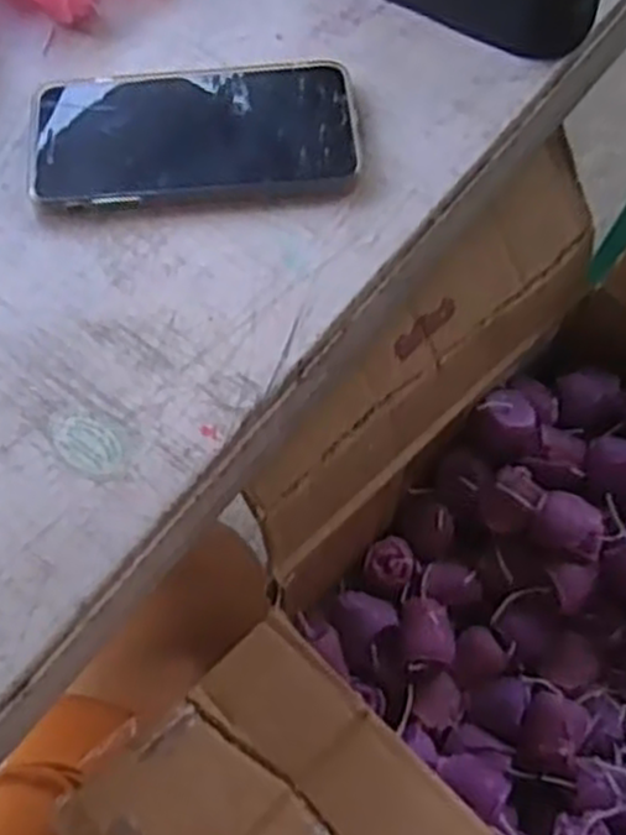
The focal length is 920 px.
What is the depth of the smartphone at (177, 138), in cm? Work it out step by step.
Edges: (32, 151), (358, 126)
Physical span across the view ≈ 16.0 cm
Span in the image = sqrt((358 - 32)^2 + (151 - 126)^2) = 327 px
Depth = focal length * physical span / span in the image = 920 * 16.0 / 327 = 45.0 cm
